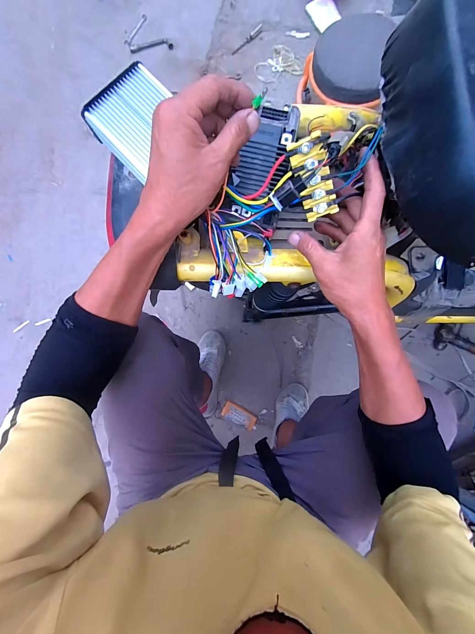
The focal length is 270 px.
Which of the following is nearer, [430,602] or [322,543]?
[430,602]

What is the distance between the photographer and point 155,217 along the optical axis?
25.2cm

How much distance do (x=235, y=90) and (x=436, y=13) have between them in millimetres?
184

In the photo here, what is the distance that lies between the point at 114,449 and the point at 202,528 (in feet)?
0.751

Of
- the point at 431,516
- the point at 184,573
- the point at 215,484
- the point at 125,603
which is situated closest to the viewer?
the point at 125,603

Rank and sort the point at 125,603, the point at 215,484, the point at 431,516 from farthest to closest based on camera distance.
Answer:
1. the point at 215,484
2. the point at 431,516
3. the point at 125,603

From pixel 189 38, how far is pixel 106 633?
60.95 inches

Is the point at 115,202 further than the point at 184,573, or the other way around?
the point at 115,202

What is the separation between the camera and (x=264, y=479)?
0.488m

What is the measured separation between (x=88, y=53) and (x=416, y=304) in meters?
1.424

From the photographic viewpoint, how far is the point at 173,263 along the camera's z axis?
0.342 metres

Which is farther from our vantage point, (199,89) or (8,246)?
(8,246)

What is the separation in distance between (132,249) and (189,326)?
68.4 centimetres

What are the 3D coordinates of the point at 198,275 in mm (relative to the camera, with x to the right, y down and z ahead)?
(-52, -55, 358)

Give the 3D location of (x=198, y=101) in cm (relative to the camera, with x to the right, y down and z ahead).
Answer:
(-3.2, -17.7, 21.9)

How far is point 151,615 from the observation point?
0.579 feet

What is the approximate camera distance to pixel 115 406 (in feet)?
1.373

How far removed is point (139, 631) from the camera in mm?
166

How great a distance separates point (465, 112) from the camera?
209 mm

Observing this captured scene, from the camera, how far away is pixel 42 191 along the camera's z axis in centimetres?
94.3

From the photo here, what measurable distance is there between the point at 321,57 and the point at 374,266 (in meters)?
0.866

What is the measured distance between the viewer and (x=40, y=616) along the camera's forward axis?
0.169 m

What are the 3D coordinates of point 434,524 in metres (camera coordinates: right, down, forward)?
(0.200, 0.211, 0.273)
